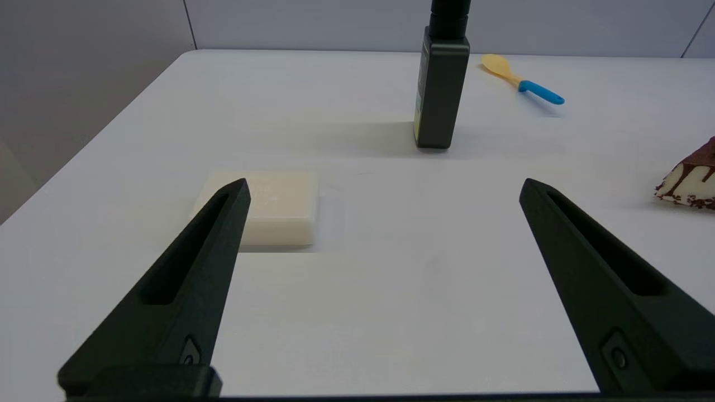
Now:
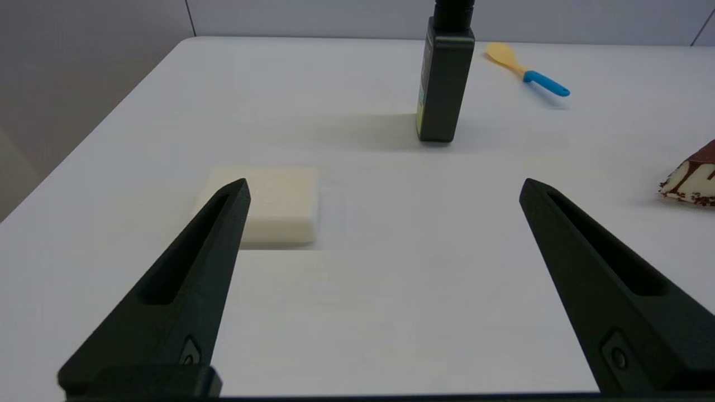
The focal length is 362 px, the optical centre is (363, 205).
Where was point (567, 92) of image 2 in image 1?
[562, 101]
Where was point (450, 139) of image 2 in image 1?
[447, 146]
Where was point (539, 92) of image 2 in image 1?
[534, 101]
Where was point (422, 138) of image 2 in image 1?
[420, 145]
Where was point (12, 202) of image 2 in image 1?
[10, 214]
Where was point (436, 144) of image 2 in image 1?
[434, 150]
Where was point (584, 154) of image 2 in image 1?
[580, 159]
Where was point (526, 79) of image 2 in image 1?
[521, 89]
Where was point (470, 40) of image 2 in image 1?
[465, 47]
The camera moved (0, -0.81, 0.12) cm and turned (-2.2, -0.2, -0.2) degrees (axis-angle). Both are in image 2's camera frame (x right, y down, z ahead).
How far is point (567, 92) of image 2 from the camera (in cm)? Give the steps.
In image 1: (562, 101)
Lens distortion: small
Without the rotation = (562, 101) rotated by (2.2, 0.2, 0.2) degrees = (566, 86)
Disparity in y = 86 - 92 = -6 px, too small to triangulate
Depth ≈ 41.5 cm
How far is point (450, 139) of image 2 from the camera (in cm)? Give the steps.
In image 1: (447, 146)
Lens distortion: small
Without the rotation = (447, 146) rotated by (2.2, 0.2, 0.2) degrees = (449, 132)
Disparity in y = 132 - 139 = -7 px, too small to triangulate
Depth ≈ 35.3 cm
